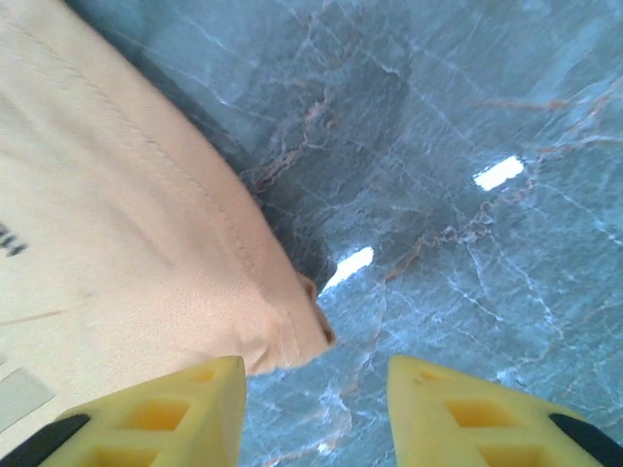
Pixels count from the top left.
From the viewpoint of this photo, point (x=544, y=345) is 12.1 cm away.
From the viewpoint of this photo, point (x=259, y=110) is 9.8 cm away.
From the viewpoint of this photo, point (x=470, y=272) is 11.2 cm away.
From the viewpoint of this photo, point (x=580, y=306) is 11.4 cm away.
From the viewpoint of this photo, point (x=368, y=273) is 11.5 cm away.
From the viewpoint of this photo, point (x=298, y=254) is 11.4 cm away.
